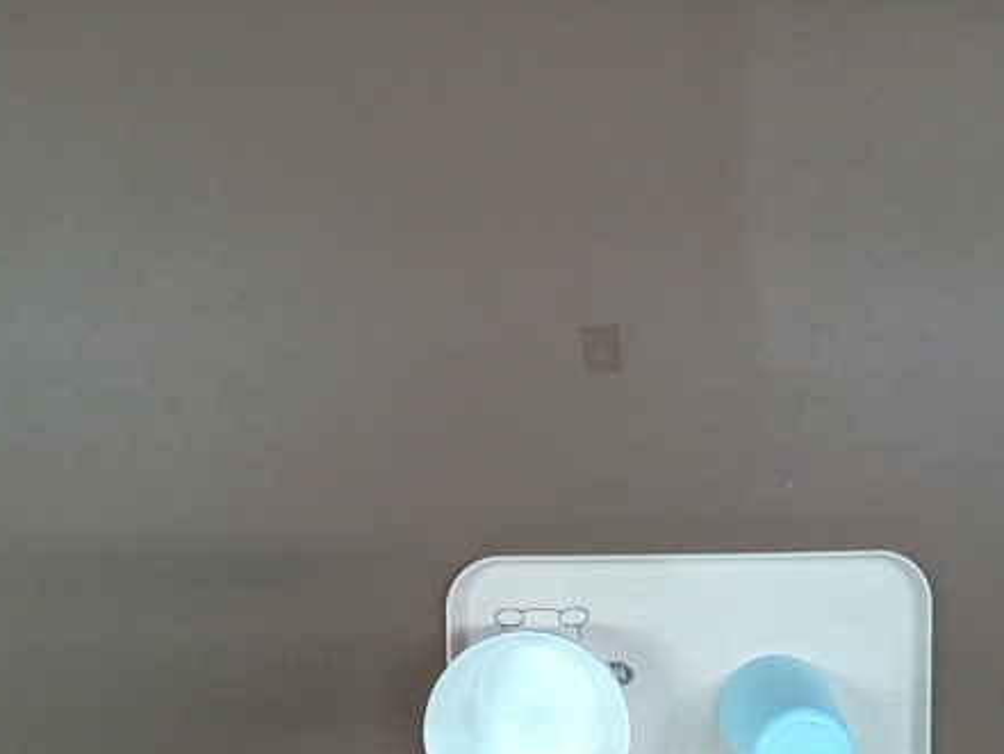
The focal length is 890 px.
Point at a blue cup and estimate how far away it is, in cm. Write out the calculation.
Location: (782, 720)
Edge pixels: (733, 749), (840, 708)
Apparent size = √((840 − 733)² + (749 − 708)²) = 115 px
Real size ≈ 6.5 cm
Depth = focal length × real size ÷ apparent size = 890 × 6.5 ÷ 115 = 50.3 cm
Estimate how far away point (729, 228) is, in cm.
55.1
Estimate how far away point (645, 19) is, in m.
0.545
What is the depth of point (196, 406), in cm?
55.7
